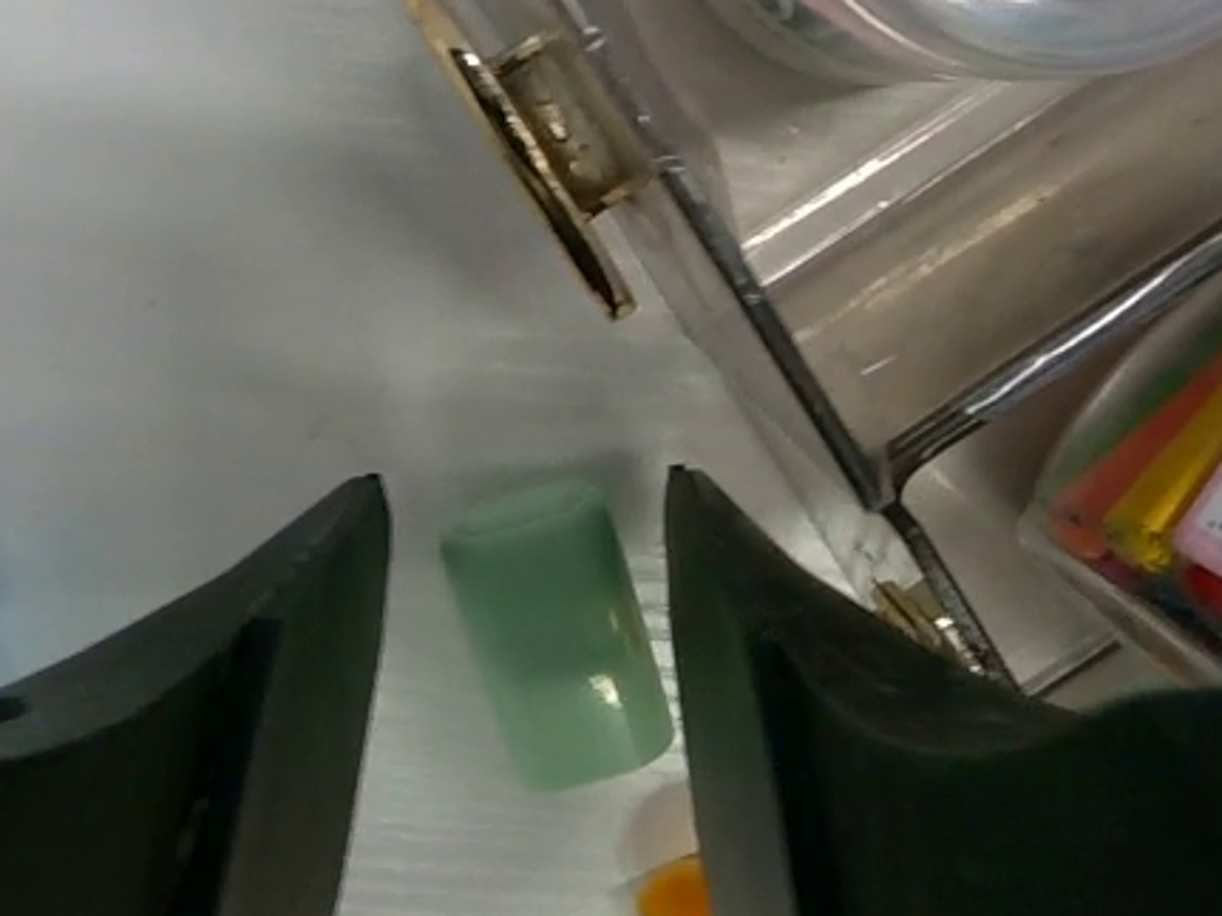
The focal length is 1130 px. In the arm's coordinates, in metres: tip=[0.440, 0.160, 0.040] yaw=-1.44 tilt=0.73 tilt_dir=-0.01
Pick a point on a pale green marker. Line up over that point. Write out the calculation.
Pale green marker: at (537, 560)
Going straight down, the gripper lands at: (524, 499)
Offset right in the image ≈ 0.001 m
Offset up in the image ≈ -0.006 m
Image right, in the arm's axes = (cos(yaw), sin(yaw)) = (cos(-1.44), sin(-1.44)) = (0.130, -0.991)
Image up, in the arm's axes = (-sin(yaw), cos(yaw)) = (0.991, 0.130)
Move = offset right × image right + offset up × image up = 0.001 × (0.130, -0.991) + (-0.006) × (0.991, 0.130) = (-0.006, -0.002) m
Goal = tip + move = (0.440, 0.160) + (-0.006, -0.002) = (0.434, 0.158) m
Distance to move = √((-0.006)² + (-0.002)²) = 0.006 m
Already lined up (within 0.02 m)? 0.006 < 0.02, so yes
